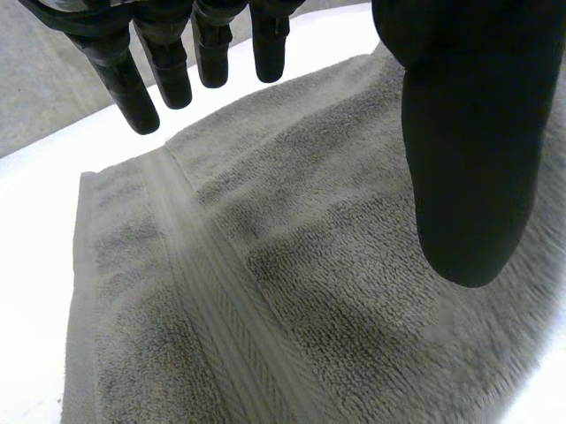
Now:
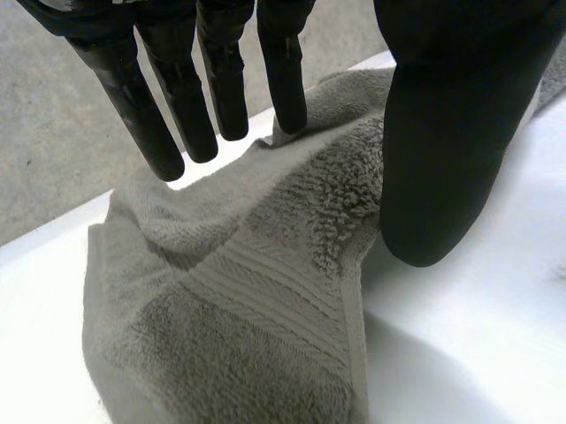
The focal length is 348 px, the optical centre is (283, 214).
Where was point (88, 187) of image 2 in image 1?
[3, 142]
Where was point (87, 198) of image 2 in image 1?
[3, 153]
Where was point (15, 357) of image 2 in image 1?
out of view
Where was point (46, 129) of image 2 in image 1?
out of view
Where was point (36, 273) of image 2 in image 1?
out of view
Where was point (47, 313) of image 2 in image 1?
out of view
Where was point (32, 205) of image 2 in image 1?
out of view
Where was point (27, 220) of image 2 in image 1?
out of view
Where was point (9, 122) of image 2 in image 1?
out of view
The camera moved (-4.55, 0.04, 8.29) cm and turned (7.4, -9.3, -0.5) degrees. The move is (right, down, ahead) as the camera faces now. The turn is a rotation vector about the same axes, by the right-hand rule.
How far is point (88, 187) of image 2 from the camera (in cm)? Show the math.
Match in image 1: (3, 142)
Lens distortion: small
With the camera's turn undone = (3, 142) rotated by (-7.4, 9.3, 0.5) degrees = (90, 191)
Disparity in y = 191 - 187 = 4 px, too small to triangulate
Depth ≈ 62.6 cm
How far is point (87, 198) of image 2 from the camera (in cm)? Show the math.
Match in image 1: (3, 153)
Lens distortion: small
With the camera's turn undone = (3, 153) rotated by (-7.4, 9.3, 0.5) degrees = (89, 201)
Disparity in y = 201 - 198 = 3 px, too small to triangulate
Depth ≈ 62.7 cm
